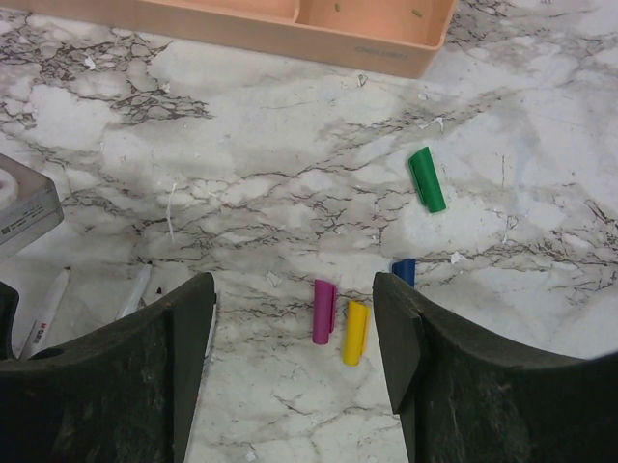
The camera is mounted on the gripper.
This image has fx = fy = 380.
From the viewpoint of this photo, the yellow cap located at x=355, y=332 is 25cm away.
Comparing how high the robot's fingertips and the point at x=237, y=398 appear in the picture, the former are higher.
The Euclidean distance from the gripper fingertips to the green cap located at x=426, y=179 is 13cm.
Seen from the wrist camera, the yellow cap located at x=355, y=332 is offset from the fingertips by 4cm right.
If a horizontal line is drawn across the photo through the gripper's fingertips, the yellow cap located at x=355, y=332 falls below it.
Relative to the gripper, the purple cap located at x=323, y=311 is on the right.
